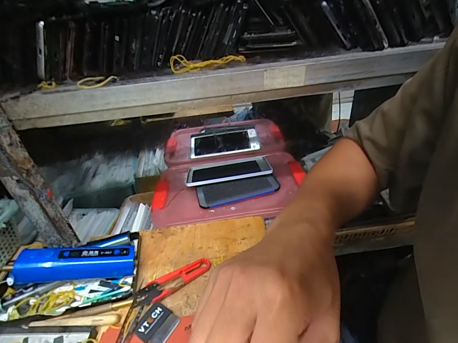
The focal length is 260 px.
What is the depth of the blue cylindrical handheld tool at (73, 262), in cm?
33.2
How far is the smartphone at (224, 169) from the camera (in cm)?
58.6
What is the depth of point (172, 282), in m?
0.324
